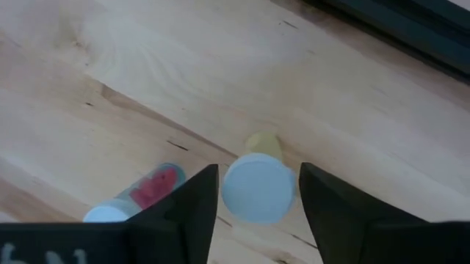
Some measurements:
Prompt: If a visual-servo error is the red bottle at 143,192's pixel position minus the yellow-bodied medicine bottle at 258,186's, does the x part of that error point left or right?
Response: Left.

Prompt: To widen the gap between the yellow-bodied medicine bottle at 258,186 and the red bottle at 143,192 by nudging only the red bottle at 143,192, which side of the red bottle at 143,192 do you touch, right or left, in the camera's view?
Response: Right.

